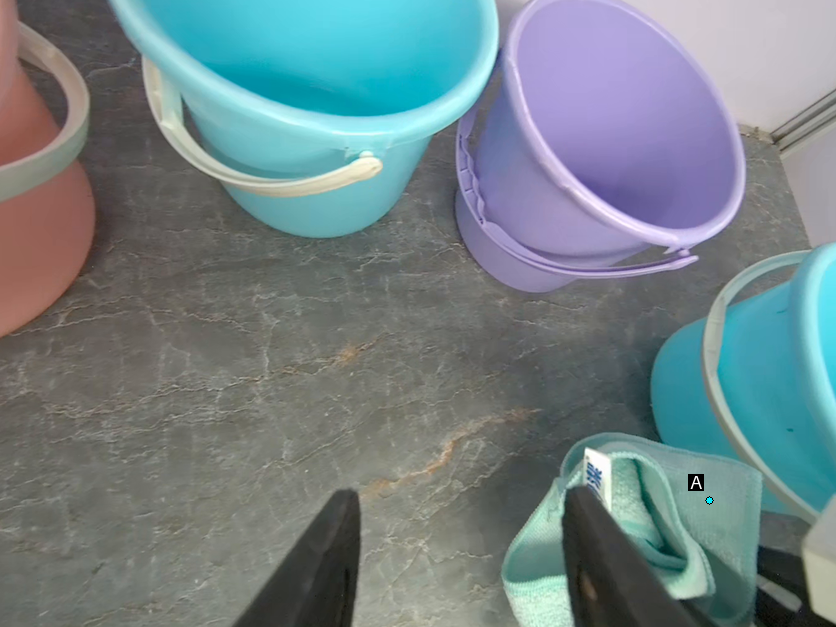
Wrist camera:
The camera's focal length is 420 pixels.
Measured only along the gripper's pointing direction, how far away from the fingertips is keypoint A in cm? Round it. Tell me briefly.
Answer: Around 9 cm forward.
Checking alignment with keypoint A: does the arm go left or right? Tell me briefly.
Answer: Easy: right.
